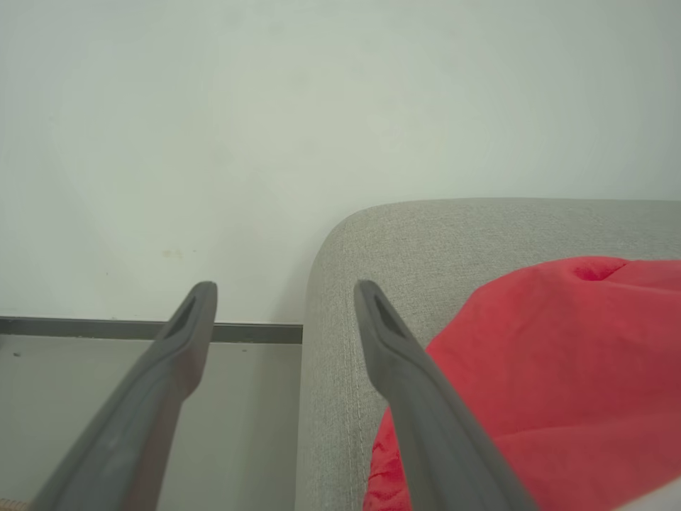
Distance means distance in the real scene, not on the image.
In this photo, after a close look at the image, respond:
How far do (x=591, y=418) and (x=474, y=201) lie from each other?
30.6cm

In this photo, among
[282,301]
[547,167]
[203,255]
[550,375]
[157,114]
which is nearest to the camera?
[550,375]

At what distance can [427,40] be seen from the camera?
376 mm

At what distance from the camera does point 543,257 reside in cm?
28.9

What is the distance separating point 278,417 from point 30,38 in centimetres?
58.5

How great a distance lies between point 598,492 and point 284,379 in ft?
1.746

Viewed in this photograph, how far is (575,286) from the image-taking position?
16.1cm

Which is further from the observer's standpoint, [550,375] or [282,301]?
[282,301]

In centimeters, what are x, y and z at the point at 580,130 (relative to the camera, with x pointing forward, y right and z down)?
(42.9, 27.2, -14.1)

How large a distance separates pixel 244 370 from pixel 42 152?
1.464 ft

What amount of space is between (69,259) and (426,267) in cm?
57.0

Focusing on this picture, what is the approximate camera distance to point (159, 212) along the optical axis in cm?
48.4

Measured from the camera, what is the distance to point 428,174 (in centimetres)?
45.7

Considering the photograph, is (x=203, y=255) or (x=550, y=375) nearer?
(x=550, y=375)

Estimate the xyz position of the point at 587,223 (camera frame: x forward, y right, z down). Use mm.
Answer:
(340, 223, -29)

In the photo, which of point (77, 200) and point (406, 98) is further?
point (77, 200)

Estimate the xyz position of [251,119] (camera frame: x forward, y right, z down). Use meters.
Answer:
(0.416, -0.106, -0.162)

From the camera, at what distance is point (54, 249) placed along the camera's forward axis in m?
0.516

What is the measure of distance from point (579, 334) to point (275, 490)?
448 millimetres

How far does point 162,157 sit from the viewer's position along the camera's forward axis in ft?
1.437

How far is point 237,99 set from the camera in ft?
1.320

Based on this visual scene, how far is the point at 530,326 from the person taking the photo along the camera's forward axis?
0.555 feet

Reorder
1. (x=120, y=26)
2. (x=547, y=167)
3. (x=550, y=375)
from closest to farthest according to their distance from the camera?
(x=550, y=375)
(x=120, y=26)
(x=547, y=167)
